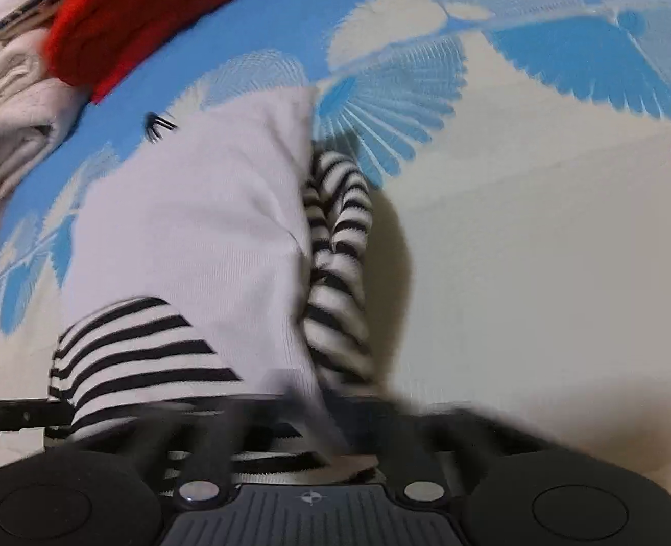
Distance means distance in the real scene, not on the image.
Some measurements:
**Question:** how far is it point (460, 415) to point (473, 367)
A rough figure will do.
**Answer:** Around 11 centimetres

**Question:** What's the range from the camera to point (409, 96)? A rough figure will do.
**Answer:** Around 29 centimetres

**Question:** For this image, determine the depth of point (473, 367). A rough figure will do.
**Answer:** Around 19 centimetres

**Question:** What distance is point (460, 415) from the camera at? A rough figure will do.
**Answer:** Around 9 centimetres

